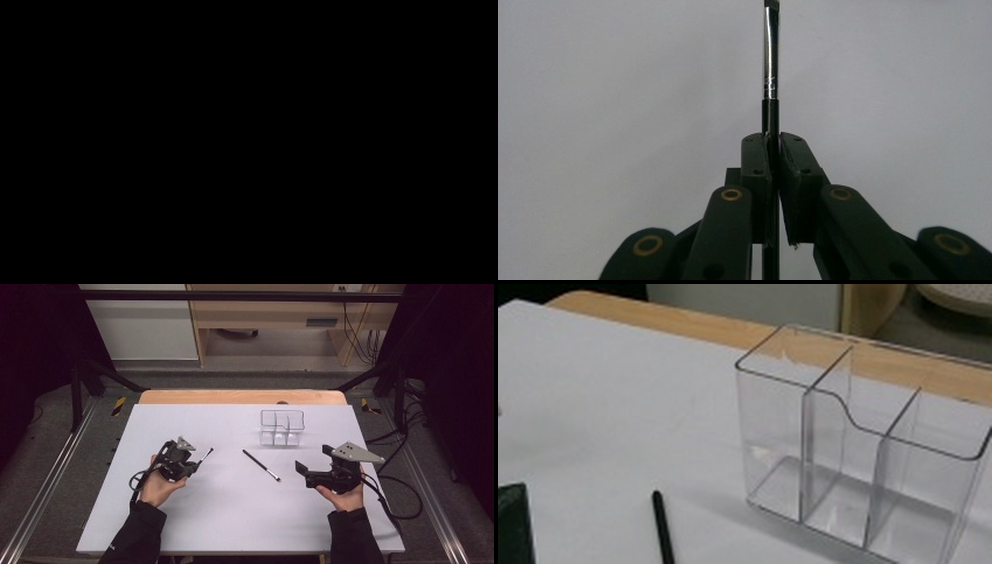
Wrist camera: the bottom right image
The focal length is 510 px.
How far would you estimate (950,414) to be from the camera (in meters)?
0.28

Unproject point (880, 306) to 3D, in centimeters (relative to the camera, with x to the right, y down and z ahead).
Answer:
(46.5, -40.3, 184.4)

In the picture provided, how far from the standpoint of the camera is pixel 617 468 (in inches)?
14.58

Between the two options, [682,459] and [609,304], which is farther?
[609,304]

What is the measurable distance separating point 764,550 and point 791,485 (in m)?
0.04

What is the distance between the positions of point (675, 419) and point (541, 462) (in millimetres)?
110

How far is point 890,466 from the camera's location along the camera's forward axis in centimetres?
25.1

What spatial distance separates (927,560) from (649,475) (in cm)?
19.1

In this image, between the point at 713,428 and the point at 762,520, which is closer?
the point at 762,520

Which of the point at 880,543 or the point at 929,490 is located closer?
the point at 929,490

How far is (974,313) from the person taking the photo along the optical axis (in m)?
1.80

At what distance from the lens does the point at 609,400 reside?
0.45m

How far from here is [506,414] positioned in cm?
44.2

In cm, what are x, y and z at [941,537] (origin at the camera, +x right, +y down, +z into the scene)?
(9.9, 5.7, 25.9)

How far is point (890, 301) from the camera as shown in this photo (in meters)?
1.92

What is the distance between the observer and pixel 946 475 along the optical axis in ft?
0.78

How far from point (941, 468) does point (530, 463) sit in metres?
0.29

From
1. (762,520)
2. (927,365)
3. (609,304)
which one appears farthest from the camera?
(609,304)

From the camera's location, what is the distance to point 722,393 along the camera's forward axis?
447 millimetres

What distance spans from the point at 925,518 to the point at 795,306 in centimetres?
146.8

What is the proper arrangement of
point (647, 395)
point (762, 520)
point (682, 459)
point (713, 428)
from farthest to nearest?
1. point (647, 395)
2. point (713, 428)
3. point (682, 459)
4. point (762, 520)

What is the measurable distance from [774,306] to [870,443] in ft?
4.93

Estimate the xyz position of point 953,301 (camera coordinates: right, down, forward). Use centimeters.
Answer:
(70.6, -41.2, 182.8)
